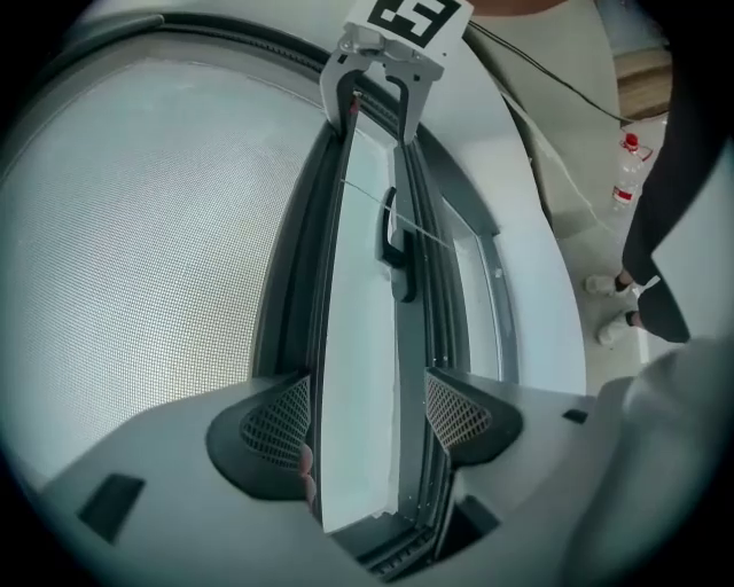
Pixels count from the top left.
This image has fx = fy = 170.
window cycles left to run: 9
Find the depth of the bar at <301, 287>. About 10.7 cm
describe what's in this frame A fisheye view past a gripper's two jaws shows a dark-framed window with a black handle and a mesh screen on the left, while someone stands on the floor at the right.
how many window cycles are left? 9 cycles
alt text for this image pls Wrist-camera view of a gripper at a dark-framed window.
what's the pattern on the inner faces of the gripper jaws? a grid of small holes
